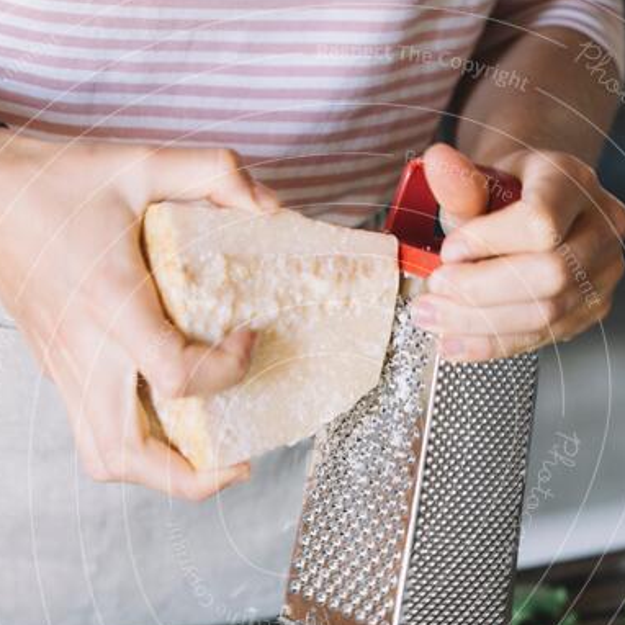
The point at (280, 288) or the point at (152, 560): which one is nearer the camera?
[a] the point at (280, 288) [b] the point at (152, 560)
a

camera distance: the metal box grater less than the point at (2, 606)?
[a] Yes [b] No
a

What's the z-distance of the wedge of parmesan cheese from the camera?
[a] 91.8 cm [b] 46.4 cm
a

